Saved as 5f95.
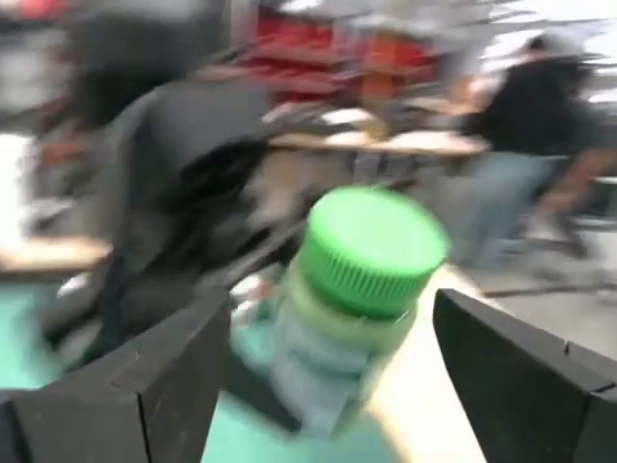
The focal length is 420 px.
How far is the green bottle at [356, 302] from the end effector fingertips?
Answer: 17 mm, roughly.
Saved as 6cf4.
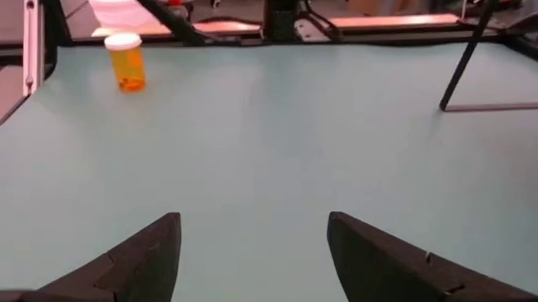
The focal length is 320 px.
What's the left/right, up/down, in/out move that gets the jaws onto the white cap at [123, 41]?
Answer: It's 137 mm left, 65 mm up and 341 mm forward.
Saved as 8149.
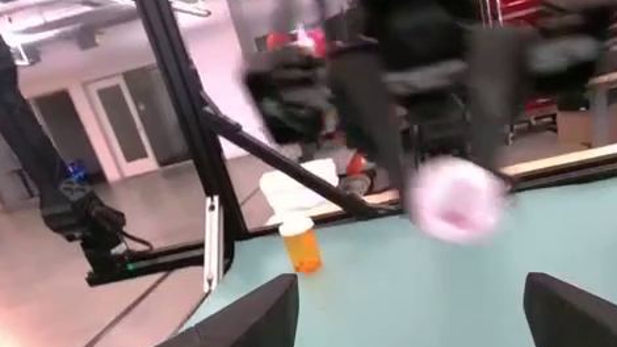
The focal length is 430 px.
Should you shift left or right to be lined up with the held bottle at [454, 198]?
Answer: I'd say right.
